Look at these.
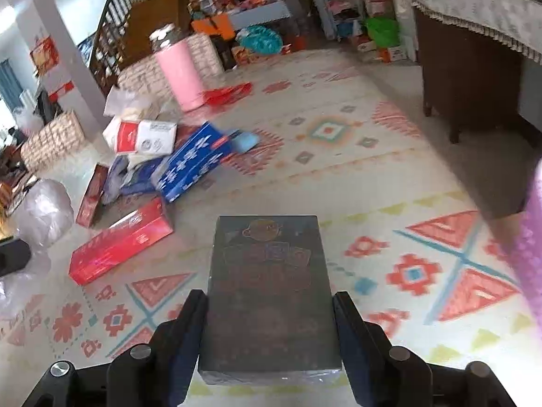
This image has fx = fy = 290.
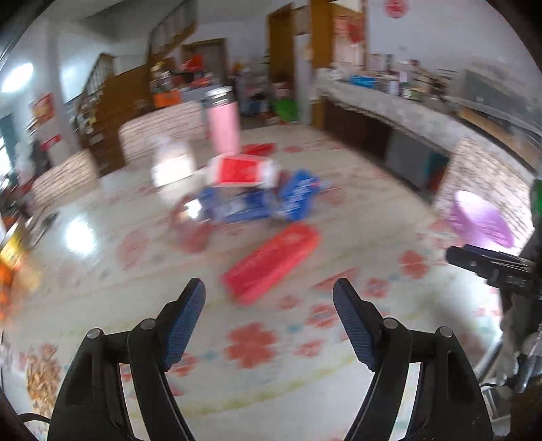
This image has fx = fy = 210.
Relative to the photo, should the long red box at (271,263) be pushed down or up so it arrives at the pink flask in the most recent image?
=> up
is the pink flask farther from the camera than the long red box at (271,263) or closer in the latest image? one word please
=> farther
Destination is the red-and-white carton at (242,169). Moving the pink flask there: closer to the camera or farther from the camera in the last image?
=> closer
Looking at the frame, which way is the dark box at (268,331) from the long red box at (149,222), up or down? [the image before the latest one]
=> down
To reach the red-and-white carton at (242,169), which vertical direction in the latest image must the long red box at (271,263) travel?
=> up
